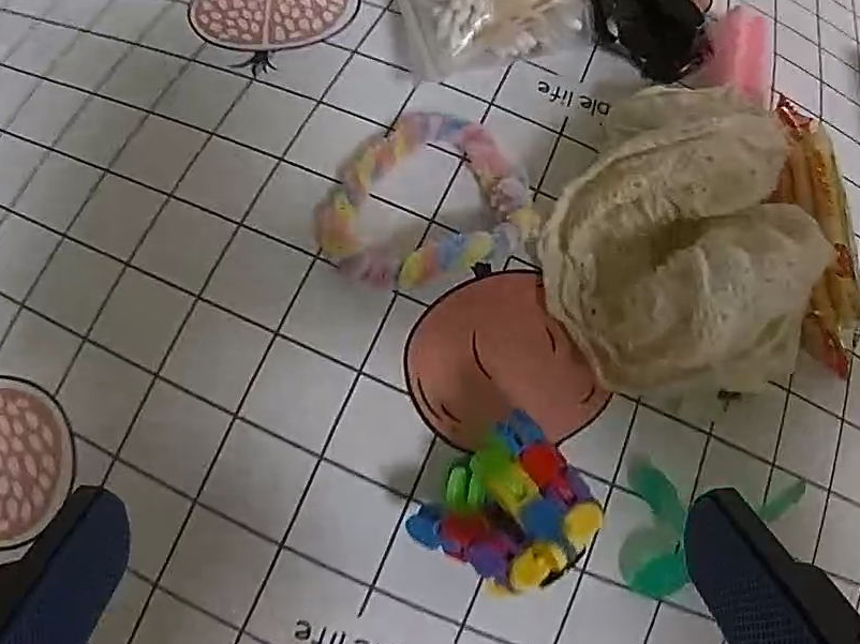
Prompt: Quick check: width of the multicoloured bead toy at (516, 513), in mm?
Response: My estimate is 37mm.

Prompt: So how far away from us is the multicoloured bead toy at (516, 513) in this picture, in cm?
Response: That's 15.8cm.

